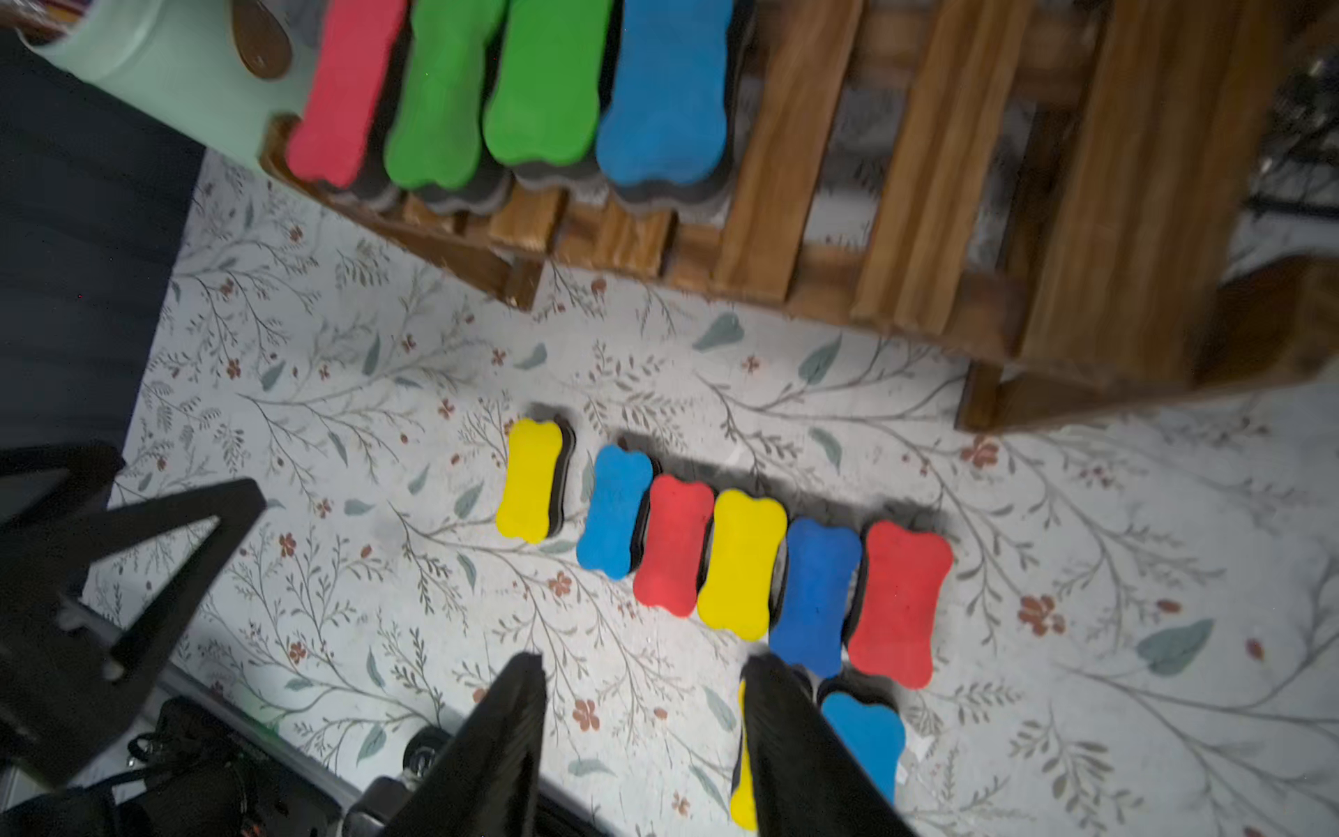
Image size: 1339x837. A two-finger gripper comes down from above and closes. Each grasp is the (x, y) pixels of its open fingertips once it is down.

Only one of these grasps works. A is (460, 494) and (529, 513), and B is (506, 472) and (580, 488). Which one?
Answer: B

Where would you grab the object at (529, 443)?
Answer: [[499, 472], [589, 492]]

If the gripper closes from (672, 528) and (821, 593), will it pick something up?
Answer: No

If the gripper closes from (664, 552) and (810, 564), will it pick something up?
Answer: No

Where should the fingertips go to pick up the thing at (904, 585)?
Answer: [[726, 642], [762, 476]]

